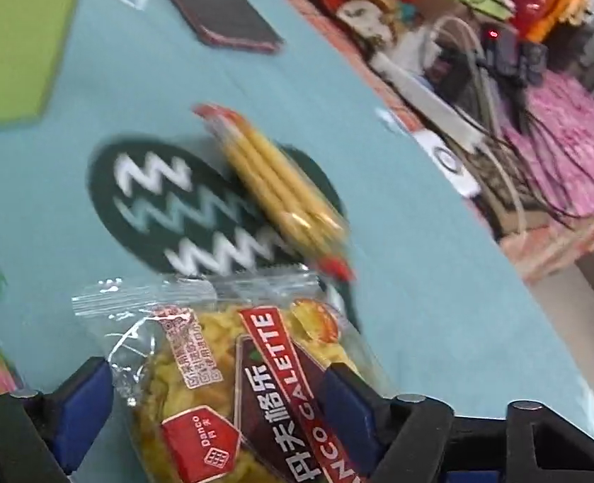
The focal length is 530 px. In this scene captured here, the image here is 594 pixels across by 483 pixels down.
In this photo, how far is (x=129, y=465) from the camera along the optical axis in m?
0.161

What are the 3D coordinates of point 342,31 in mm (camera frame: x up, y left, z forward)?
(318, -75, 759)

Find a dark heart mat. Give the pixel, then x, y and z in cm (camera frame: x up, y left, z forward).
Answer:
(157, 209), at (1.5, 6.5, 24.0)

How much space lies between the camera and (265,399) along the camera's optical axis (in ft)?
0.449

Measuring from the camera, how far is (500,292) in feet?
1.167

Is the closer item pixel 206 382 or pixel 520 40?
pixel 206 382

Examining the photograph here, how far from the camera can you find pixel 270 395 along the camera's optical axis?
138 millimetres

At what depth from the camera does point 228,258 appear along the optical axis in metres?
0.244

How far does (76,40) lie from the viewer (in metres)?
0.292

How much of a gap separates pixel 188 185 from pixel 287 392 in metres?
0.149

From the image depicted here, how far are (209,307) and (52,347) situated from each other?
0.067 meters

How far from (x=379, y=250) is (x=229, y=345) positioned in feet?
0.590

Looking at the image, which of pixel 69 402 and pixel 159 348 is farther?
pixel 159 348

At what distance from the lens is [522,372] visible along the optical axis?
31.4 centimetres

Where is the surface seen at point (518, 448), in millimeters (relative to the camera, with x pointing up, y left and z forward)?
(-35, -40, 81)

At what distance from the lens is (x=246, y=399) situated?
135 millimetres

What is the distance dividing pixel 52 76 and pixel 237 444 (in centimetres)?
18.5

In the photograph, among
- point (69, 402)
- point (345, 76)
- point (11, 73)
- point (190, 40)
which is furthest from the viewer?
point (345, 76)
